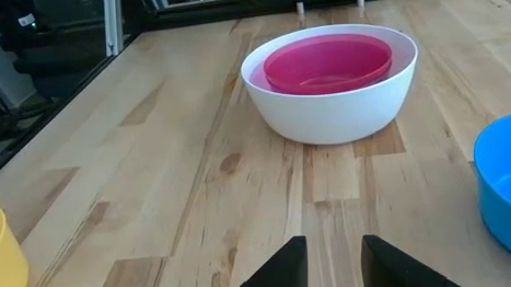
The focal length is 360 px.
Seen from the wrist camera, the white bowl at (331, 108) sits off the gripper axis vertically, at 0.016 metres up.
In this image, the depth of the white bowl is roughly 0.282 metres.
